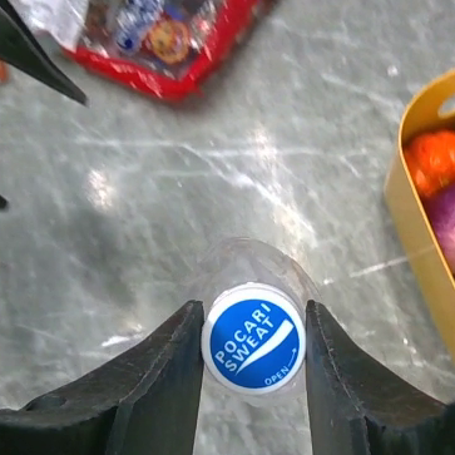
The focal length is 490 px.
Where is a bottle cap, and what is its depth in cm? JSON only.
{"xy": [255, 336], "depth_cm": 13.3}
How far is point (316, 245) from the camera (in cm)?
44.8
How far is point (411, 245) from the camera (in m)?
0.402
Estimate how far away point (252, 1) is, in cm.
45.7
